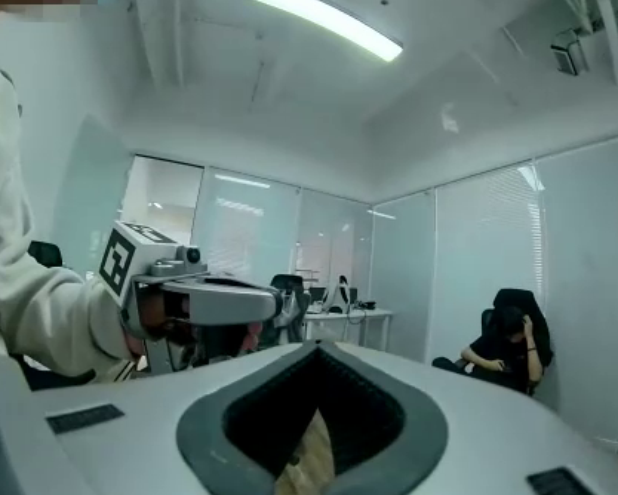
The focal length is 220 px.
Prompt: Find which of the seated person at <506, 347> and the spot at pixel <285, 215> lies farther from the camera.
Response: the spot at pixel <285, 215>

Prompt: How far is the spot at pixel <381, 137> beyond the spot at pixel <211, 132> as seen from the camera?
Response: about 0.86 metres

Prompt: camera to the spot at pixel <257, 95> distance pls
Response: about 2.66 metres

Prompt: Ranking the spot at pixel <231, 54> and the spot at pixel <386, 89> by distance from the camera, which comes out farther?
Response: the spot at pixel <386, 89>

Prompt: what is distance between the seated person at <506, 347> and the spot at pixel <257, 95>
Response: about 3.82 metres

